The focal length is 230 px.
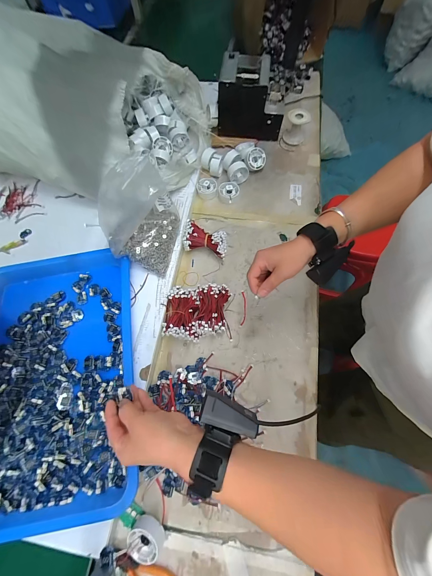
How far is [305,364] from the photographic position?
475mm

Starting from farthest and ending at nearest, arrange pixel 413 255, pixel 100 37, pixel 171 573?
pixel 100 37 → pixel 171 573 → pixel 413 255

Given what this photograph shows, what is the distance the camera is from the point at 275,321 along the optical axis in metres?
0.509

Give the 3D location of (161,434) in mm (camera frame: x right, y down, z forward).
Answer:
(-62, 166, 264)

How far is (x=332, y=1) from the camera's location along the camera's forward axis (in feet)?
2.006

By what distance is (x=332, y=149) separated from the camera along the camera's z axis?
1598 mm

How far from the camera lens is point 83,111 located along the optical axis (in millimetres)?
463

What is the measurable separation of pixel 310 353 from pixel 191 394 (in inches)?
10.03

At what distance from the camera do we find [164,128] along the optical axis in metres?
0.691

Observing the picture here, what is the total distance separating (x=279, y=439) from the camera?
0.432 metres

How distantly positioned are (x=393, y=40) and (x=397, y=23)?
0.324 feet

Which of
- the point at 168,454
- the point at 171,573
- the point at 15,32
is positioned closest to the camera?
the point at 168,454

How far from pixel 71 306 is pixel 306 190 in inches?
25.72

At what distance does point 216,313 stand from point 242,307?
0.078 meters

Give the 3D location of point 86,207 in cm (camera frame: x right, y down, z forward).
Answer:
(-34.0, -21.2, 61.1)

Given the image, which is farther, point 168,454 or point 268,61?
point 268,61

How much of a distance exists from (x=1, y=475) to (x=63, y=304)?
0.994 feet

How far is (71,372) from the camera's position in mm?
452

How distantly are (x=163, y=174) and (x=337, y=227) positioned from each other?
16.95 inches

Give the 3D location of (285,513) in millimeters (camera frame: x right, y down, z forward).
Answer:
(64, 206, 213)

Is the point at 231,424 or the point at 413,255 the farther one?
the point at 231,424

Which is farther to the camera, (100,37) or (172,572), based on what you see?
(100,37)

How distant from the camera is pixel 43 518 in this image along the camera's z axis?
35.5 cm
